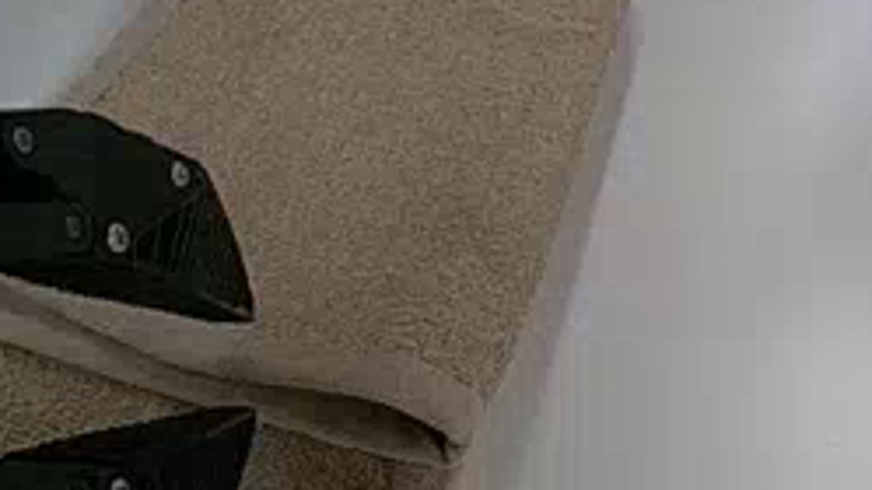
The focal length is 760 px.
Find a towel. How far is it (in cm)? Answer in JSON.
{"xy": [369, 75], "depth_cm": 32.0}
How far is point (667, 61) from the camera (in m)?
0.40
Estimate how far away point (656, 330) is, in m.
0.30
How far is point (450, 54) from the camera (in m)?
0.34
